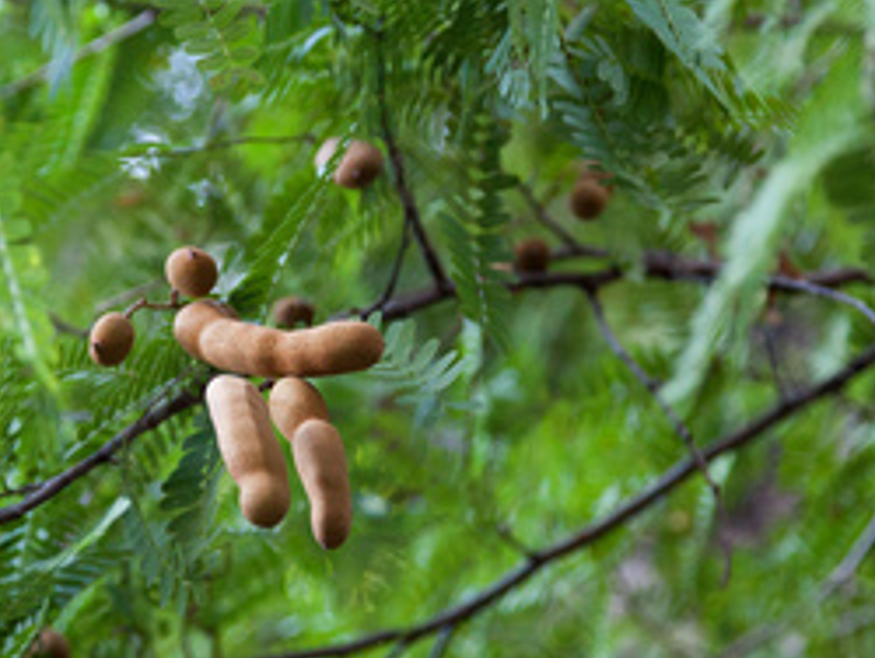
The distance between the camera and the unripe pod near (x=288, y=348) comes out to 71.0 cm.
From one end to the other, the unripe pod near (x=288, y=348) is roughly 8.5 cm.
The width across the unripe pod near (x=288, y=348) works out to 1.9 cm.
